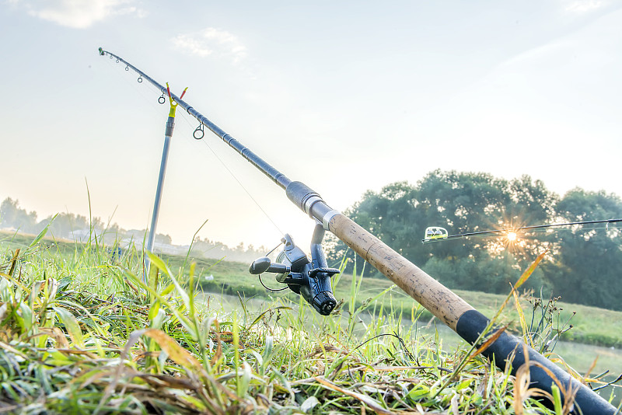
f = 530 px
Tell me how far it is between the fishing reel at x=302, y=271 and the reel handle at x=267, y=266. Give it in m. Use a full sentence. Answer: The fishing reel at x=302, y=271 and the reel handle at x=267, y=266 sit about 0.066 m from each other.
